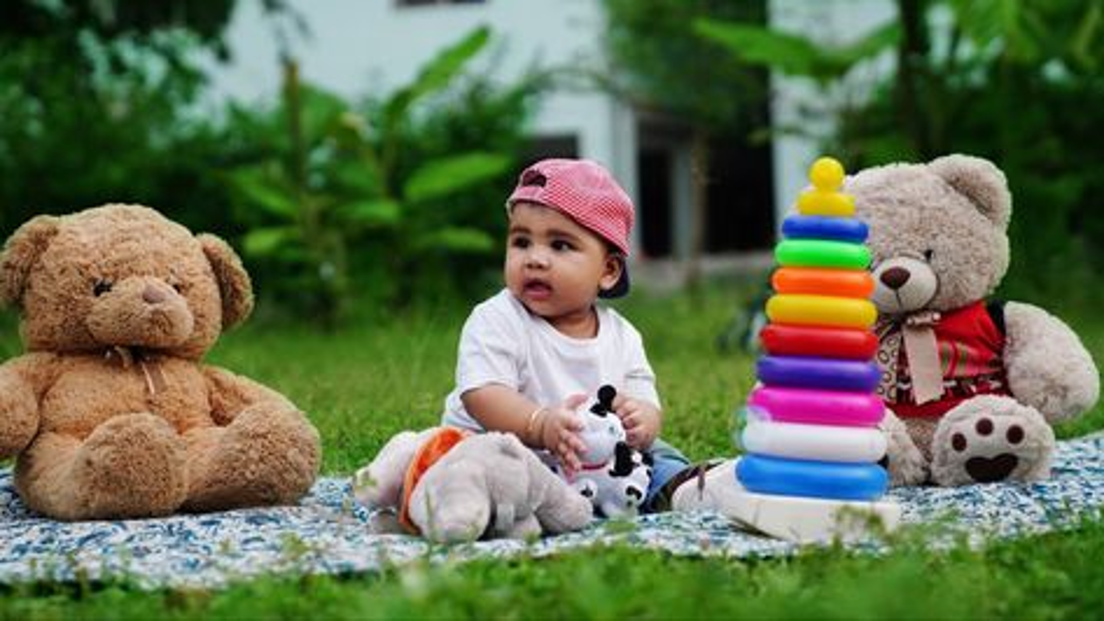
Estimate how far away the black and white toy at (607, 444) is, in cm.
401.2
